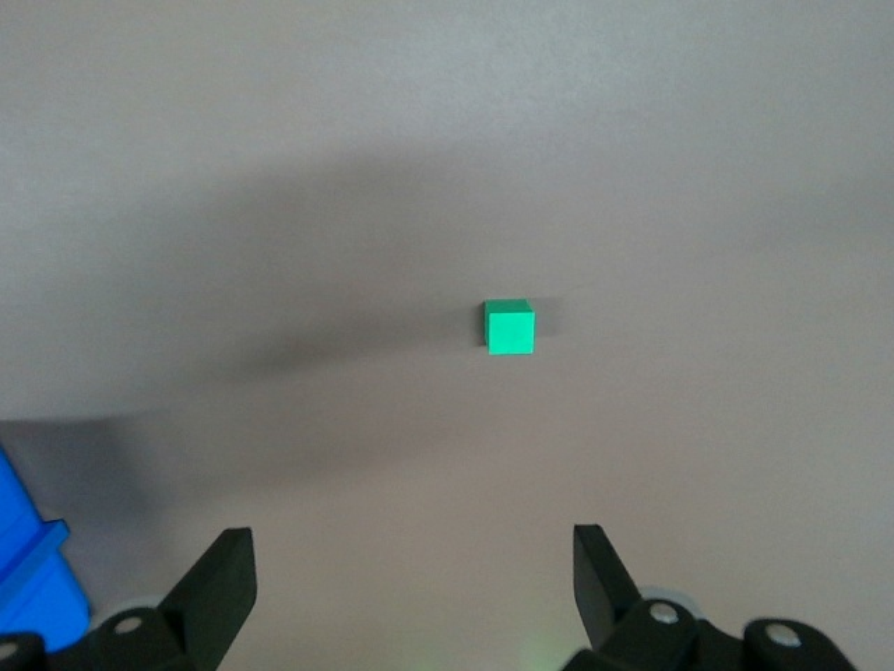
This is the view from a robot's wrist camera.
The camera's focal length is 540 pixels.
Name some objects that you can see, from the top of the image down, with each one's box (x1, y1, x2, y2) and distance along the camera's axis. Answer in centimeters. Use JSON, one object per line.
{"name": "green cube", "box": [485, 299, 535, 355], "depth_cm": 42.2}
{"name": "blue plastic bin", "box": [0, 450, 89, 651], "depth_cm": 48.8}

